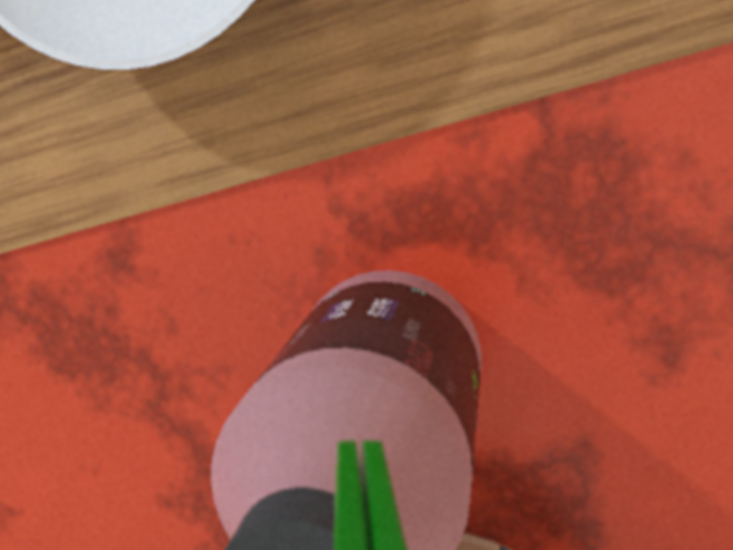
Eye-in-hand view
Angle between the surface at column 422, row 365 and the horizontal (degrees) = 90°
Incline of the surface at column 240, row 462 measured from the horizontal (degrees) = 59°
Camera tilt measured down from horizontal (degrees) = 75°
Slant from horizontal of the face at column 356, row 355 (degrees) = 90°
